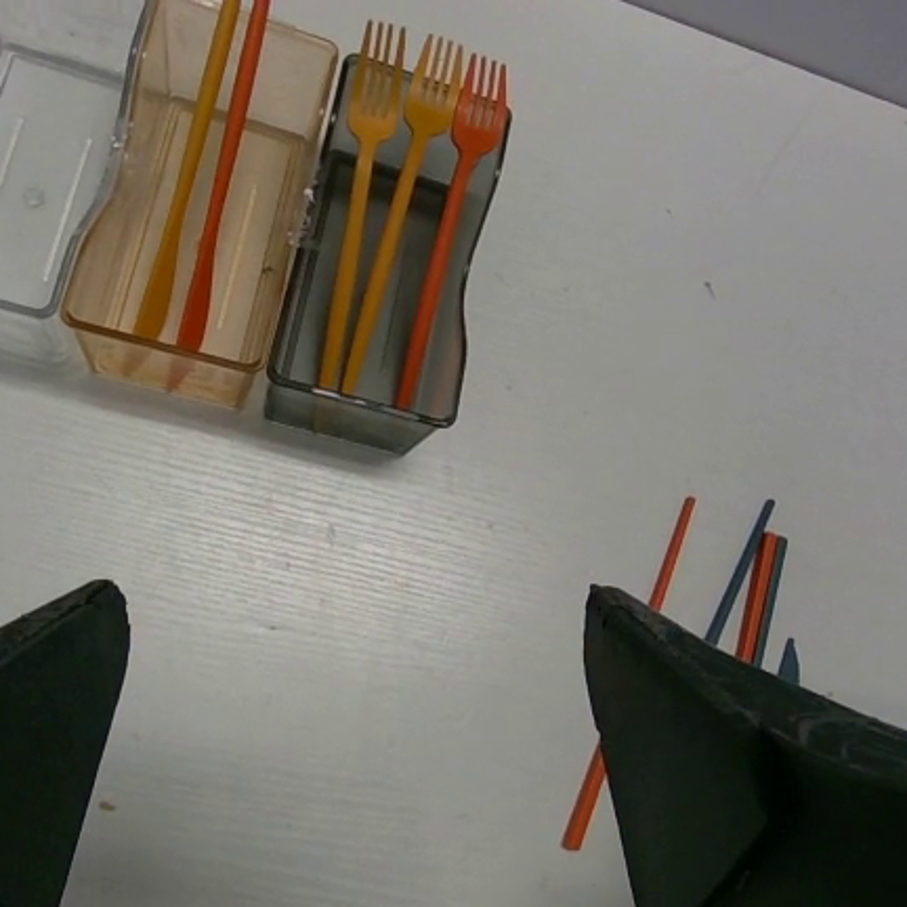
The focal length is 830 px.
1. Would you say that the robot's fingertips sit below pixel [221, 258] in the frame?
yes
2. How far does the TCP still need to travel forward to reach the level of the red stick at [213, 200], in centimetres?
25.4
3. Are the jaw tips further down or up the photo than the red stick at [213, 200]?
down
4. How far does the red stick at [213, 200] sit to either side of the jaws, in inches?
left by 2.8
